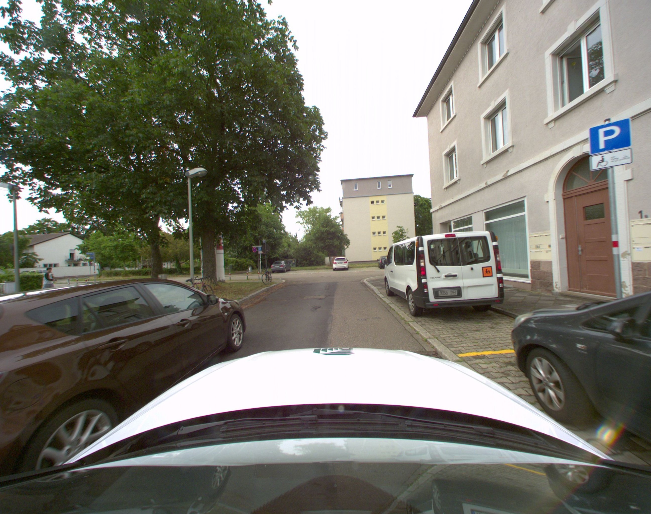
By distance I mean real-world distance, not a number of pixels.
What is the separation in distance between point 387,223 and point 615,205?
3859 centimetres

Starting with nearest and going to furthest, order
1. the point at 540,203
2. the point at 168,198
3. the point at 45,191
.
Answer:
the point at 540,203
the point at 168,198
the point at 45,191

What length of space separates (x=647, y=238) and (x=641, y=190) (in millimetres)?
930

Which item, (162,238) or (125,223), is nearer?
(125,223)

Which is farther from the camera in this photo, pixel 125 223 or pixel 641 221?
pixel 125 223

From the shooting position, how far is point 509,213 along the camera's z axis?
890 centimetres

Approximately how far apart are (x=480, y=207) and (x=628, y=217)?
5.08 m

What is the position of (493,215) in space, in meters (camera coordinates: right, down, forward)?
(6.54, -1.60, 9.77)

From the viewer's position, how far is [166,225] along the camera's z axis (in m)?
17.9

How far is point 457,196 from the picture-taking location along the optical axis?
37.9 ft

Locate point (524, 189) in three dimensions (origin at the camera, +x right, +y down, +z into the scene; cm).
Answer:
(604, -204, 758)

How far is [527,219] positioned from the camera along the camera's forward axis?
751 centimetres

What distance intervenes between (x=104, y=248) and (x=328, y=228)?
29177mm

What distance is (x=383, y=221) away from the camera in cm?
4333

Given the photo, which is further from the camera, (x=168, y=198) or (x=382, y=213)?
(x=382, y=213)

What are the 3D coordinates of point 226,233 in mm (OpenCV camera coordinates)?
(-5344, -1143, 12570)

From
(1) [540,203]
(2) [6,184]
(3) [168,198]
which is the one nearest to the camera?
(1) [540,203]

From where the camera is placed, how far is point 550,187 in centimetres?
664

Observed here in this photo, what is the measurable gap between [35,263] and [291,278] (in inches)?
1981

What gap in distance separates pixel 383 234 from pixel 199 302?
137 feet

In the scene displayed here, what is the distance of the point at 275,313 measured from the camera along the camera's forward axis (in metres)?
7.14

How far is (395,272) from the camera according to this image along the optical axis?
7.44 m

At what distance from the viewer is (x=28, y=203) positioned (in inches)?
415
